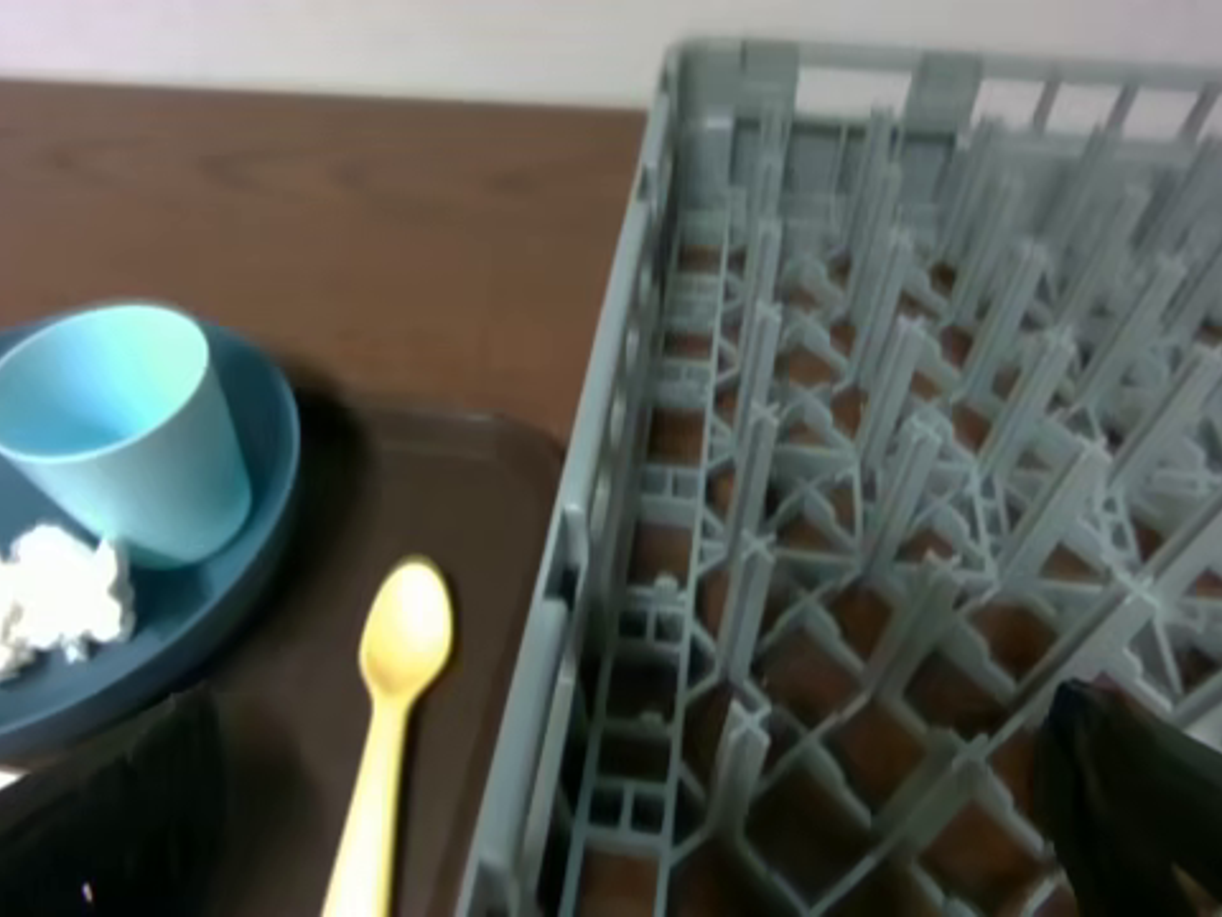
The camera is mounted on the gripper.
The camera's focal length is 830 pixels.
How long is the cup at its longest point?
Answer: Around 9.8 cm.
Q: distance between the cup at (103,411) and the spoon at (408,620)?
Answer: Around 14.3 cm.
what is distance of the spoon at (408,620) to the camera
Answer: Around 31.2 cm.
